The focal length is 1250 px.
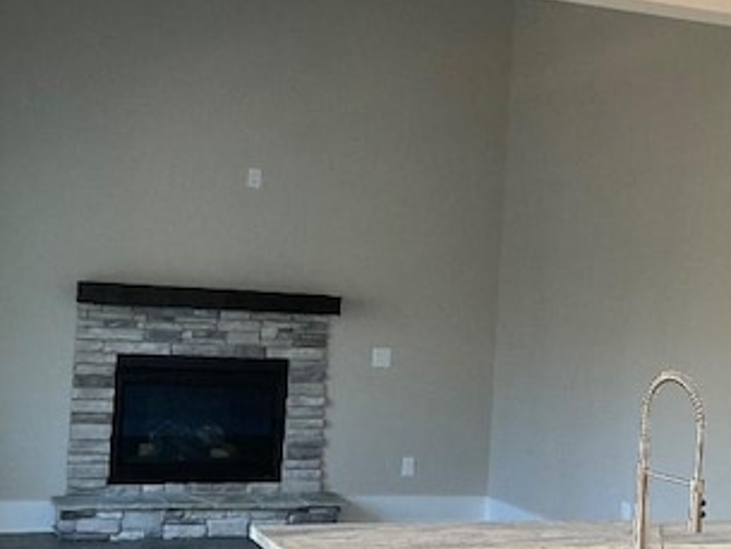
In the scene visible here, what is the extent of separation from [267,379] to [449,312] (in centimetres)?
135

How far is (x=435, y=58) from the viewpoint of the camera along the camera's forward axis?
8.46 meters

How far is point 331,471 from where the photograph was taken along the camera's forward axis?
27.3 feet

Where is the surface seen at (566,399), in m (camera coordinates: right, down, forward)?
(1.24, 0.77, 7.62)

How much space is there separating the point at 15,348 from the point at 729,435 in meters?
4.21

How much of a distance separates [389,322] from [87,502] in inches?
89.4

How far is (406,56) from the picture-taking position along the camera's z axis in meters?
8.40

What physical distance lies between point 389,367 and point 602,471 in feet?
6.13

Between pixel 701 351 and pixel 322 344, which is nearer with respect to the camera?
pixel 701 351

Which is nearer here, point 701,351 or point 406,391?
point 701,351

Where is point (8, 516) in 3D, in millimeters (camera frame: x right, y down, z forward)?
(-2124, 1444, 7603)

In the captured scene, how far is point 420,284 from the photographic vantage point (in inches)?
335

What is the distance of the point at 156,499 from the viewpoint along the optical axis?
774 cm

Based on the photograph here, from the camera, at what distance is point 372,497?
8.39m

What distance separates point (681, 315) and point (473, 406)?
2.47 metres

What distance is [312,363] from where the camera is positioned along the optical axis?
8228 millimetres

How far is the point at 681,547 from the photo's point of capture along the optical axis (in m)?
3.09

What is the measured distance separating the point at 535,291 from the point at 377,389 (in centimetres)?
126

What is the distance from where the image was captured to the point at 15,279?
7622 millimetres

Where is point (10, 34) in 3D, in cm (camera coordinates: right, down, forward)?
(-211, -143, 757)
